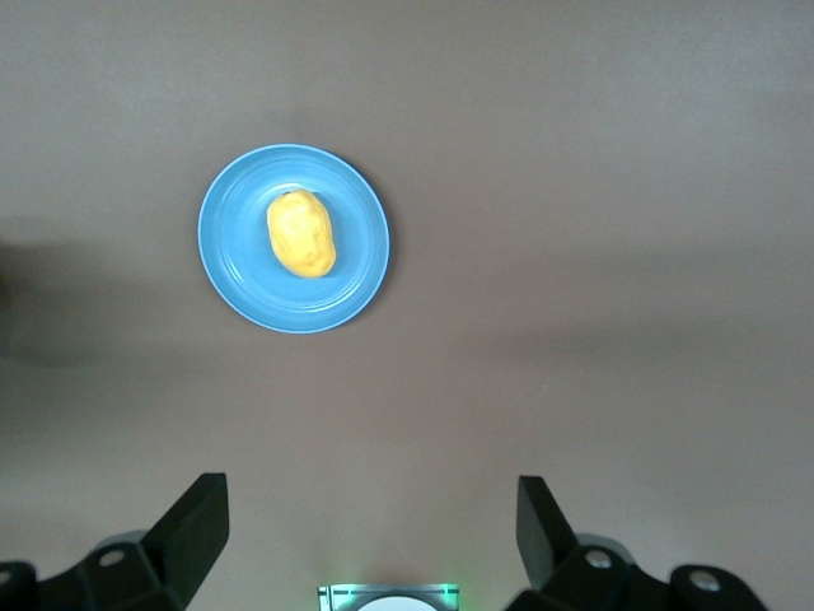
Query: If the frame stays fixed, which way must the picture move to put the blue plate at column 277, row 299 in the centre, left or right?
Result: right
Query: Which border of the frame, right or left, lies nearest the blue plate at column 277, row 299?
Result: left
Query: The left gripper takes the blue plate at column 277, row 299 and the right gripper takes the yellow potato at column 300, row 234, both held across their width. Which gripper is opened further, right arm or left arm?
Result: left arm
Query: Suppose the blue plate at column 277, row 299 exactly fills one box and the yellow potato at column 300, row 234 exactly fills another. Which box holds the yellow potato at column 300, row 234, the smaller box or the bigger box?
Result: the smaller box
